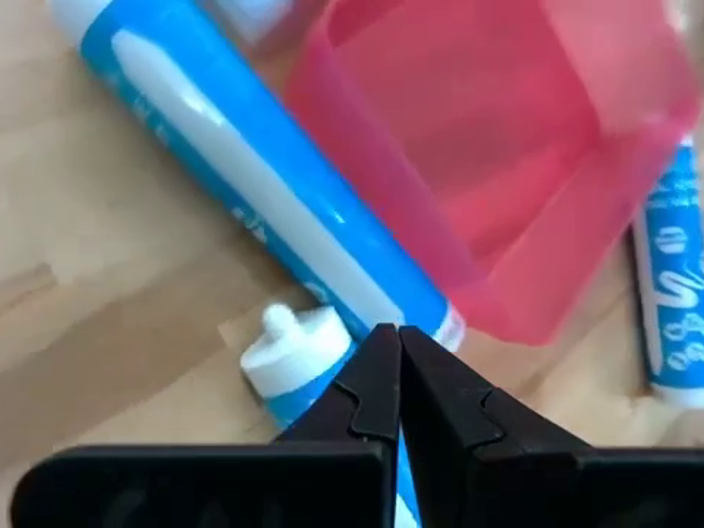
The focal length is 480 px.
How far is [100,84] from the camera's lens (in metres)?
0.203

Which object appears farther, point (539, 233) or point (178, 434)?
point (539, 233)

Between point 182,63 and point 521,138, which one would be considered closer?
point 182,63

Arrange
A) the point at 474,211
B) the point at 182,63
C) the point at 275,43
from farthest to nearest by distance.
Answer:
the point at 474,211 → the point at 275,43 → the point at 182,63

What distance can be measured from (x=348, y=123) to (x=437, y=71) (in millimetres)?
128

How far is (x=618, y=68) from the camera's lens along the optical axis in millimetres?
356

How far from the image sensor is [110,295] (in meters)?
0.201

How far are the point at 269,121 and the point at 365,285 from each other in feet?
0.268

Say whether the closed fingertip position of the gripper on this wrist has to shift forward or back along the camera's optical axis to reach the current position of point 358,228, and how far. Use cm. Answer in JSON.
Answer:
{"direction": "forward", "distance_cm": 10.3}

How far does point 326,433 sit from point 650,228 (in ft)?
1.285

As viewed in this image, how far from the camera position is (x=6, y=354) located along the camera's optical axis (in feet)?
0.605

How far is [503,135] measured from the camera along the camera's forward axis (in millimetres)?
325

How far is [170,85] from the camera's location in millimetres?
184

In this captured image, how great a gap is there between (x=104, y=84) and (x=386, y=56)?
15.4cm

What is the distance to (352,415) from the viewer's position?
0.211 ft

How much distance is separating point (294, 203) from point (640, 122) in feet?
1.018

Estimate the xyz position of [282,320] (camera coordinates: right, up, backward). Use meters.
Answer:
(-0.030, -0.024, -0.206)

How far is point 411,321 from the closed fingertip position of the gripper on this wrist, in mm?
115

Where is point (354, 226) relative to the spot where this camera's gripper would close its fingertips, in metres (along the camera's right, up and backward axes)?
(-0.011, 0.037, -0.102)

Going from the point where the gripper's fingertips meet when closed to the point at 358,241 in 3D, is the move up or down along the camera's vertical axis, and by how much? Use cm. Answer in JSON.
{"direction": "up", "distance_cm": 3.0}

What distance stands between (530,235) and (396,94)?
13.4 centimetres

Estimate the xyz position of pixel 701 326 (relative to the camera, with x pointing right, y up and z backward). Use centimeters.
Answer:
(26.9, -4.8, -35.5)

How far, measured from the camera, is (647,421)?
1.298 ft

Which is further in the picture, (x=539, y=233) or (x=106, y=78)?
(x=539, y=233)

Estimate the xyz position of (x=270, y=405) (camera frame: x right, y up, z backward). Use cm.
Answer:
(-3.5, -6.1, -20.5)

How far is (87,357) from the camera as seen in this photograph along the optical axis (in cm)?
19.7

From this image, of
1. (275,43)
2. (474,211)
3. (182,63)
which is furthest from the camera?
(474,211)
